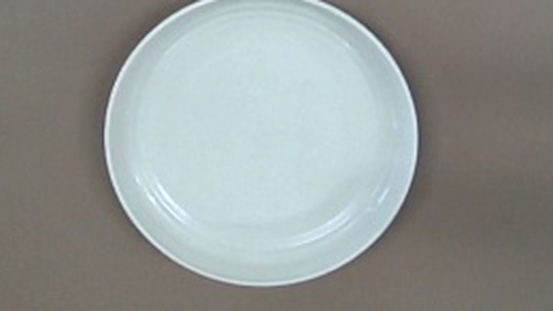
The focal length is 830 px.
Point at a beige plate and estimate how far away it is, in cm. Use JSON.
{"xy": [260, 137], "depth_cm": 54.2}
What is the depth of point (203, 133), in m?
0.540
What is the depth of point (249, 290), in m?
0.573
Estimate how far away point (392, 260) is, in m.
0.568
